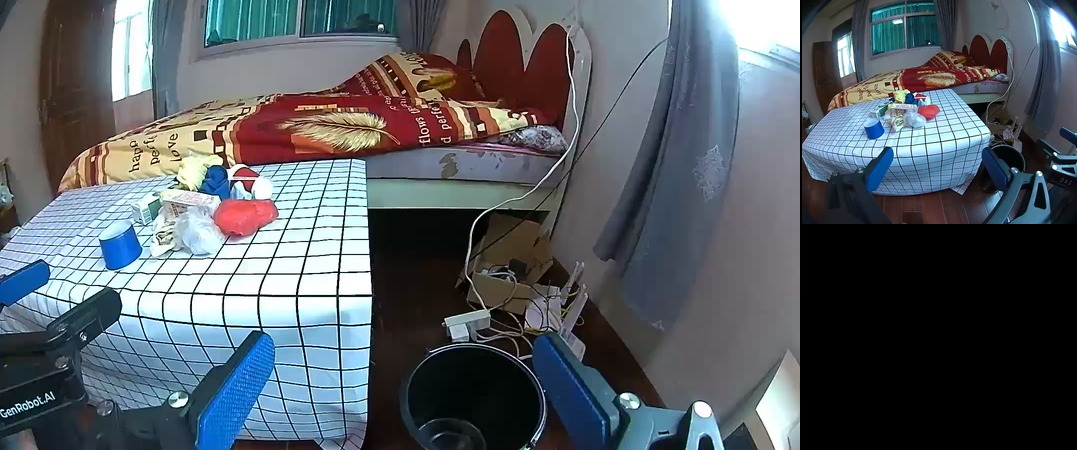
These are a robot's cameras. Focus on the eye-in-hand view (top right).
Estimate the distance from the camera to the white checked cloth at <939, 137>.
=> Around 12.8in
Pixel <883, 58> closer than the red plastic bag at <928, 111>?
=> No
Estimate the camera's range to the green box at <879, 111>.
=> Around 18.2in
